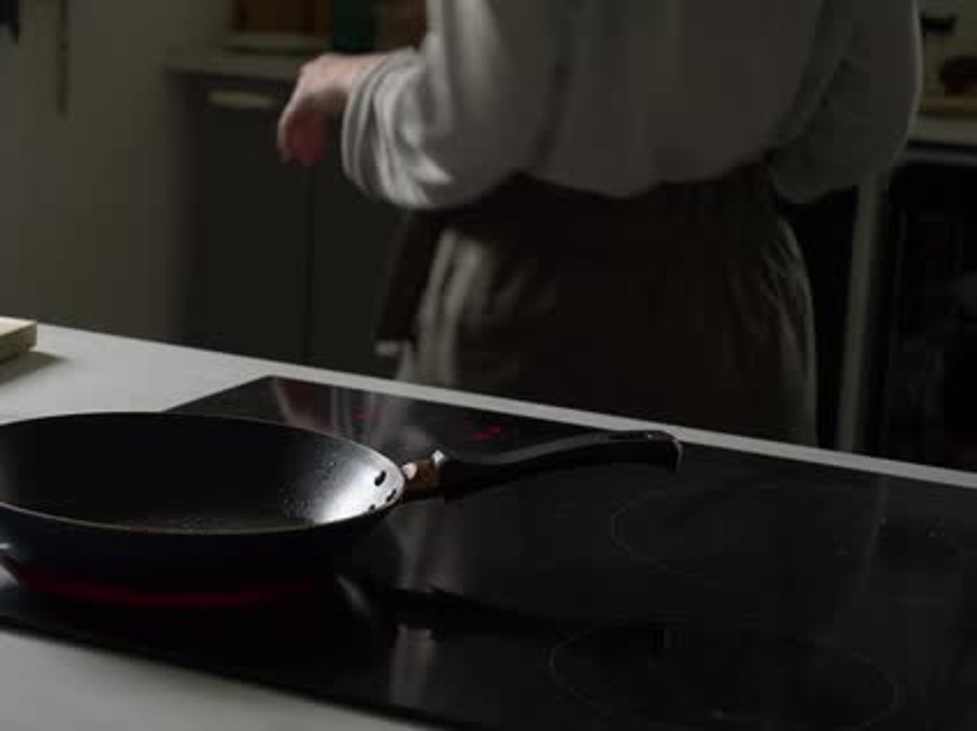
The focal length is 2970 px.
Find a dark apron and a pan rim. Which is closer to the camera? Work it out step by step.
Dark apron: at (612, 306), depth ≈ 275.7 cm
Pan rim: at (174, 533), depth ≈ 156.9 cm
Compare the depths: 156.9 < 275.7
Closer: pan rim
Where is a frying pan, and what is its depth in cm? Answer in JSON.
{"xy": [218, 489], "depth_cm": 180.2}
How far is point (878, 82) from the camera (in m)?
2.734
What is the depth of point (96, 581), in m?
1.615
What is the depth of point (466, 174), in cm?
272.7
